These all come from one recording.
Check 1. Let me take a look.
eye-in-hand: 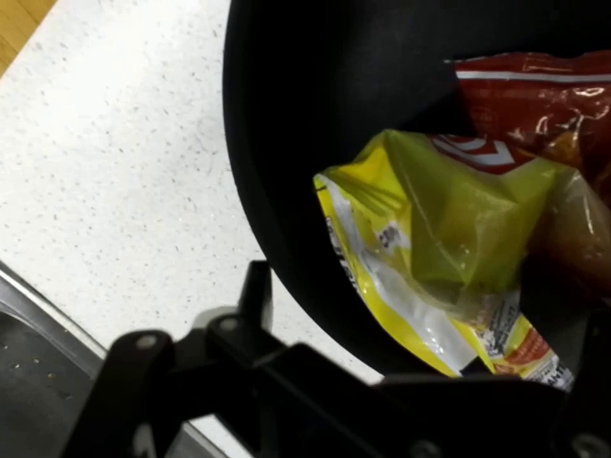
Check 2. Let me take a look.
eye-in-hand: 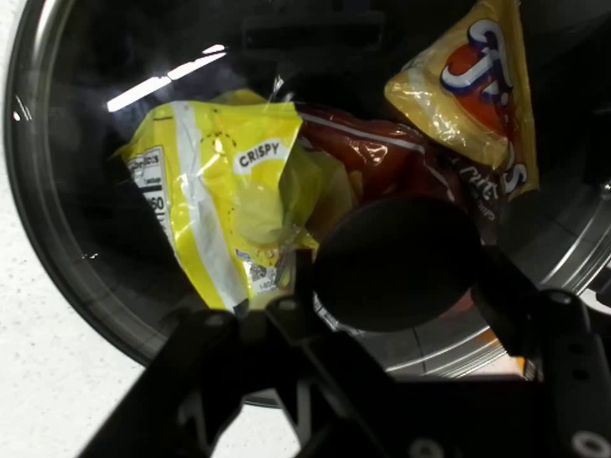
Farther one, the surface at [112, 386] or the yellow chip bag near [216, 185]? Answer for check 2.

the surface at [112, 386]

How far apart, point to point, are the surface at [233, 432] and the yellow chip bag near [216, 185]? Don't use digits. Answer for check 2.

twenty-seven centimetres

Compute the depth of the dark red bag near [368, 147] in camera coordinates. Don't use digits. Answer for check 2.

twenty-two centimetres

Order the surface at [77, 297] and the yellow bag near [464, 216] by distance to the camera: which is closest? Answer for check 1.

the yellow bag near [464, 216]

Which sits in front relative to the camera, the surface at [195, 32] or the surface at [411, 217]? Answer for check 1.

the surface at [411, 217]

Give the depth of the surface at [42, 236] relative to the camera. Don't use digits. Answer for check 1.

thirty-two centimetres

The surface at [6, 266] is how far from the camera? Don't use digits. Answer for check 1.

thirty-four centimetres

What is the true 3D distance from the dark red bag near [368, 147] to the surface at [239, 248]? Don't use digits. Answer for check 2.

eight centimetres

